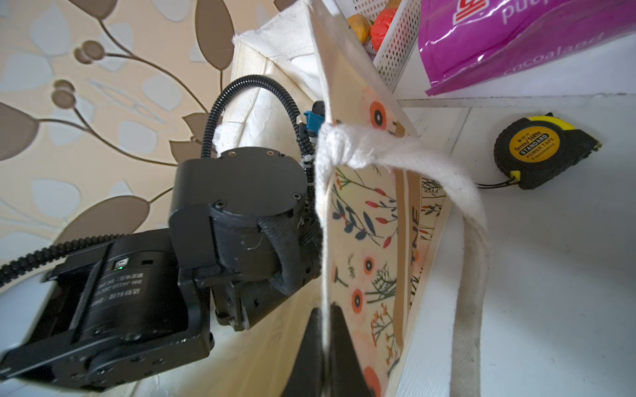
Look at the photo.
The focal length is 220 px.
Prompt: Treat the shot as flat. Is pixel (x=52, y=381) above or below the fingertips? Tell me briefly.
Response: In the shot, pixel (x=52, y=381) is below the fingertips.

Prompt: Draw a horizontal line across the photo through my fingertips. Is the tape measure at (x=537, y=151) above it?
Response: yes

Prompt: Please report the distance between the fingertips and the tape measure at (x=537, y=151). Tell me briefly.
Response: approx 29.0 cm

